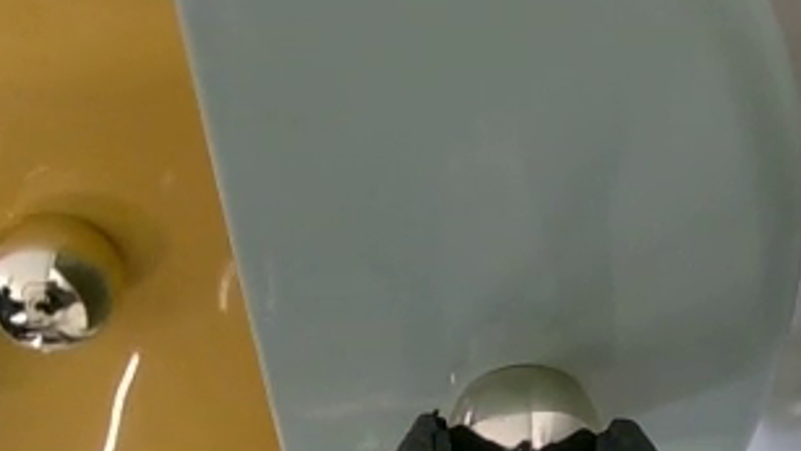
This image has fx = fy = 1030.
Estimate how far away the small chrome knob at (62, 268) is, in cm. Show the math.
True size ≈ 2.2 cm
Opposite edges: (1, 330), (99, 232)
Size in the image = sqrt((99 - 1)^2 + (330 - 232)^2) = 139 px
Depth = focal length * true size / size in the image = 1030 * 2.2 / 139 = 16.3 cm
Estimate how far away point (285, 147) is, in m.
0.12
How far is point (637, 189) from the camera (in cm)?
12.9
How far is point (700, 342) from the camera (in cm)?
15.0
